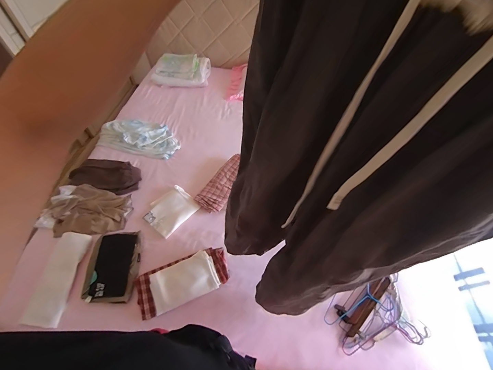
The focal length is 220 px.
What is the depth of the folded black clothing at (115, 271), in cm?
92.8
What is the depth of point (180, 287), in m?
0.899
